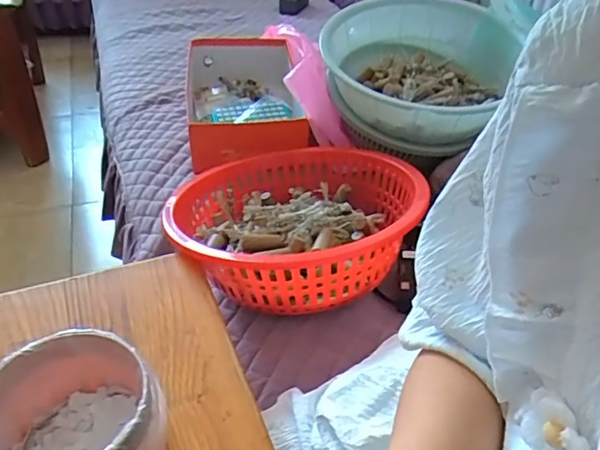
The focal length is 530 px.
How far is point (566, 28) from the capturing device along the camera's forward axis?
0.23 meters

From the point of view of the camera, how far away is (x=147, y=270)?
22.59 inches

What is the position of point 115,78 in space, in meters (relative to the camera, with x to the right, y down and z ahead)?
(-0.418, -0.330, 1.204)

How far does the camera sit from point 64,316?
0.52 metres

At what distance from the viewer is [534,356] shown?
260mm

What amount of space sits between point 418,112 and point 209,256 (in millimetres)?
340

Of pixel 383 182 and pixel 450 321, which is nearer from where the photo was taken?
pixel 450 321

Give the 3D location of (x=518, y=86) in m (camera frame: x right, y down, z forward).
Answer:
(0.095, -0.060, 0.232)

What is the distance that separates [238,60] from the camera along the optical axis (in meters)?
1.05

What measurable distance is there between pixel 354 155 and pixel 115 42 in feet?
2.90

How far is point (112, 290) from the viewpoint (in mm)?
552

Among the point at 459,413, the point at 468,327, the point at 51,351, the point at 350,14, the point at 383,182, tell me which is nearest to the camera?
the point at 459,413

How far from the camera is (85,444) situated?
40.5 centimetres

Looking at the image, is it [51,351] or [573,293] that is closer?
[573,293]

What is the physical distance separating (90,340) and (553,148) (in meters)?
0.35

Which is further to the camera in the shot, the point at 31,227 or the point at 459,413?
the point at 31,227

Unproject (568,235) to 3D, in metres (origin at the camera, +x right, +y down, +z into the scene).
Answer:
(0.118, 0.005, 0.234)

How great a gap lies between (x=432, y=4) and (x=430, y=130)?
32.9 centimetres

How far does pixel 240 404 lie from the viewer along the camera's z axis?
0.46 meters

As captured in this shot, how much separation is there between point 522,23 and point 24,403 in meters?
0.80

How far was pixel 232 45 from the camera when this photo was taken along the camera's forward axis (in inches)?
40.64

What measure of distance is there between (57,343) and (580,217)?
36.5 centimetres

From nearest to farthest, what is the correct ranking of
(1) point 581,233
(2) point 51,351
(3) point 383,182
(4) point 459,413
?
1. (1) point 581,233
2. (4) point 459,413
3. (2) point 51,351
4. (3) point 383,182
